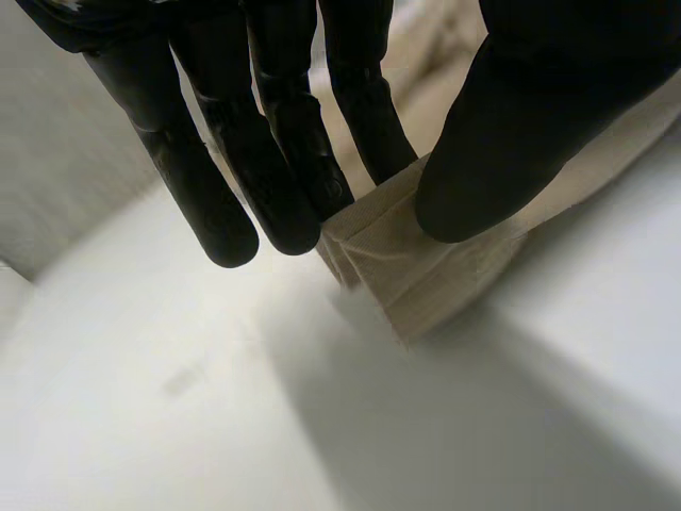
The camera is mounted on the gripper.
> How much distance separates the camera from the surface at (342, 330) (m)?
Approximately 0.210 metres.
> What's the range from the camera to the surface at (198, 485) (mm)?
Approximately 183 millimetres.
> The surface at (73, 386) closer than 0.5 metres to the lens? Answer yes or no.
Yes.
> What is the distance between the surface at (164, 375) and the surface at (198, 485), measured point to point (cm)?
Approximately 9.6 centimetres.
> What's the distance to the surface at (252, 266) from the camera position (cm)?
Approximately 30.7 centimetres.
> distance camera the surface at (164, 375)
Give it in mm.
Approximately 262 millimetres.
